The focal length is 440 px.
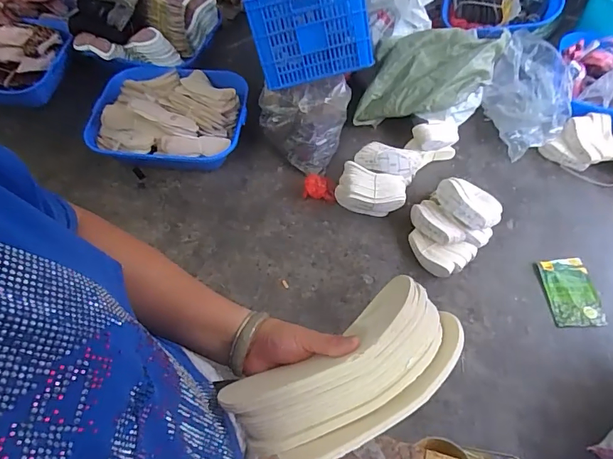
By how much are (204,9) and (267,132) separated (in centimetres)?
69.3

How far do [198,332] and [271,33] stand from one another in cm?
135.6

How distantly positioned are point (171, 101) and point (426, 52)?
1096 millimetres

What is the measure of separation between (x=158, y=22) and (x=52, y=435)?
2.194 metres

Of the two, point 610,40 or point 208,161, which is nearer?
point 208,161

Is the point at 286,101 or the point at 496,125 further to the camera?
the point at 496,125

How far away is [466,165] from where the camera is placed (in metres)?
1.893

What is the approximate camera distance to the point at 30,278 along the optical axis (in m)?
0.226

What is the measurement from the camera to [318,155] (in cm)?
181.8

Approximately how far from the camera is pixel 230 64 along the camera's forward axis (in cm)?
243.2

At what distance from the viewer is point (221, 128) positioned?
1.847 metres

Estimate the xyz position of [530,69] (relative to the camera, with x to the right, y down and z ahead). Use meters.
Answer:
(0.994, -0.713, 1.952)

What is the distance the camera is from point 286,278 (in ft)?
5.249

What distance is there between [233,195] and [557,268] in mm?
1280

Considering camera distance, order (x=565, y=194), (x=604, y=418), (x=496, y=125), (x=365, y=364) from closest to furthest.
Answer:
(x=365, y=364)
(x=604, y=418)
(x=565, y=194)
(x=496, y=125)

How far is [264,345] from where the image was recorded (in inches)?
17.31

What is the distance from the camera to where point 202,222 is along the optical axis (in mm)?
1765

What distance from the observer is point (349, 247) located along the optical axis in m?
1.656

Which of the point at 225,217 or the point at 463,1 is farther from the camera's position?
the point at 463,1

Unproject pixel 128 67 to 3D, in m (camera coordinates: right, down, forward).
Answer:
(-0.829, -0.753, 2.045)

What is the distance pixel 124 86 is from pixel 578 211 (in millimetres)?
1954

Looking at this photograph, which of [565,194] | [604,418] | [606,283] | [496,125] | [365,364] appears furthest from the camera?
[496,125]

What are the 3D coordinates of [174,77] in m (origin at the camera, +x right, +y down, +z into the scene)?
(-0.578, -0.668, 1.924)
